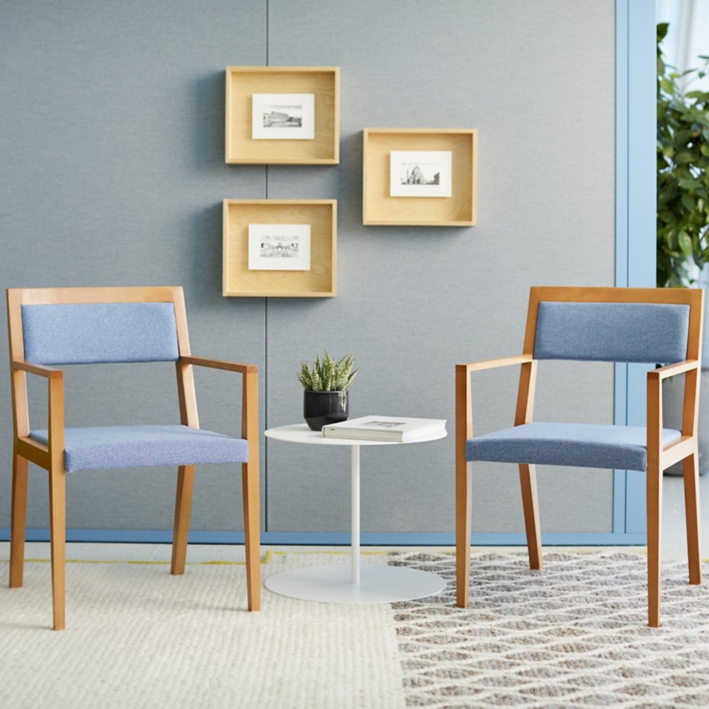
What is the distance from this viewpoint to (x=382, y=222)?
10.8 feet

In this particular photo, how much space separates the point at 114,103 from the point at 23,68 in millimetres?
324

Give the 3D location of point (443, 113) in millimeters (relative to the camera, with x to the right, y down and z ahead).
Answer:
(295, -801, 3344)

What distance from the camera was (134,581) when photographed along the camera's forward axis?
289cm

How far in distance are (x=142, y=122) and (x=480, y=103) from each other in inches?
44.3

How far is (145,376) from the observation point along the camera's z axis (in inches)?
133

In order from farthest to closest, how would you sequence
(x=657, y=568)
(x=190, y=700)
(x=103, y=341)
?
(x=103, y=341), (x=657, y=568), (x=190, y=700)

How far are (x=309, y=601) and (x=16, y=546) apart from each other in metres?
0.85

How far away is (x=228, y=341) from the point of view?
133 inches

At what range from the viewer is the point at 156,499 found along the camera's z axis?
3400mm

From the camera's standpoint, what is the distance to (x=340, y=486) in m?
3.40

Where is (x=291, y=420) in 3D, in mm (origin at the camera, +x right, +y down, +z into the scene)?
(-213, 223, 3387)

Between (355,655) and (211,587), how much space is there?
74 centimetres

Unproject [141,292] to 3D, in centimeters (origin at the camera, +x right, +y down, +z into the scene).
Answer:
(-63, -19, 299)

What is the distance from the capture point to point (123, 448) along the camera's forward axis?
2449 mm

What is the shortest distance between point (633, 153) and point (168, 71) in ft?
5.15

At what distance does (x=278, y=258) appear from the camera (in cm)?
334

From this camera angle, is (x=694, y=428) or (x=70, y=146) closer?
(x=694, y=428)

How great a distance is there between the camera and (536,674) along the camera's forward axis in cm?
211

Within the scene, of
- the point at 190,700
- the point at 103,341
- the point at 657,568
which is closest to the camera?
the point at 190,700

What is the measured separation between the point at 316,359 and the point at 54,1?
1472mm

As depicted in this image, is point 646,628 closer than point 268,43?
Yes

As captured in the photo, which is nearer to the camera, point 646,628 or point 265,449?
point 646,628
